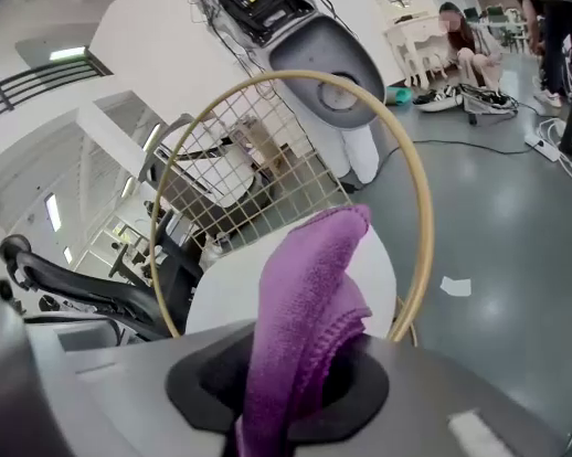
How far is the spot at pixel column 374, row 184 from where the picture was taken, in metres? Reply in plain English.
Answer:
From where the picture was taken, the spot at pixel column 374, row 184 is about 0.900 m away.
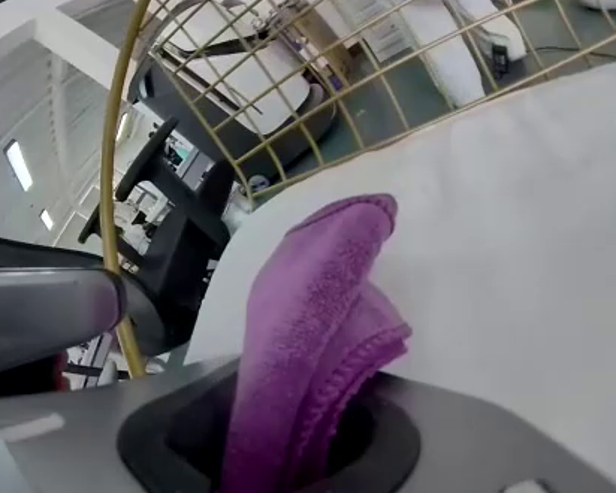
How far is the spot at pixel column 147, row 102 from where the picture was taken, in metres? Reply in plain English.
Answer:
From where the picture was taken, the spot at pixel column 147, row 102 is about 0.892 m away.
